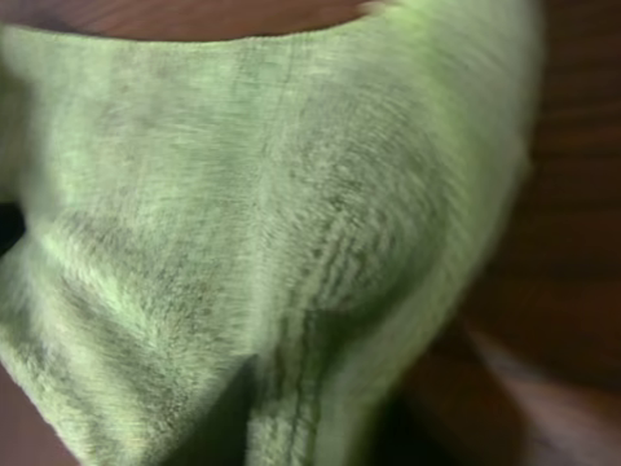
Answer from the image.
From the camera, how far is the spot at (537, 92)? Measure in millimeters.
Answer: Looks like 104 millimeters.
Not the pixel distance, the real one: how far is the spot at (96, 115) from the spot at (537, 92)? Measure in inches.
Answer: Straight line: 7.0 inches.
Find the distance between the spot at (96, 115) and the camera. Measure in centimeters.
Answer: About 19.0 centimeters from the camera.
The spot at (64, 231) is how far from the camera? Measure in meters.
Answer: It's 0.198 meters away.
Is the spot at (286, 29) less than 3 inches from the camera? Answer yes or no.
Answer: no
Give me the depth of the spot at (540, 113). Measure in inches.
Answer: Around 4.1 inches.
